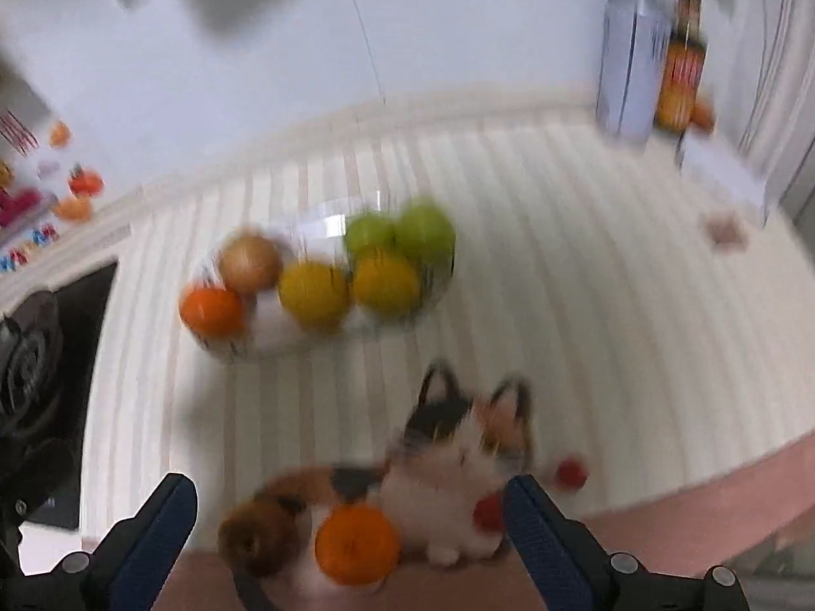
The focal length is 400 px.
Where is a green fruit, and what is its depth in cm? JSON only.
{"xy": [424, 234], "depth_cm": 32.0}
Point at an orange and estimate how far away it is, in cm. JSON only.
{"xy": [356, 542], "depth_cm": 26.4}
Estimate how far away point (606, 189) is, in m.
0.365
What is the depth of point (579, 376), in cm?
30.7
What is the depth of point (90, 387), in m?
0.455
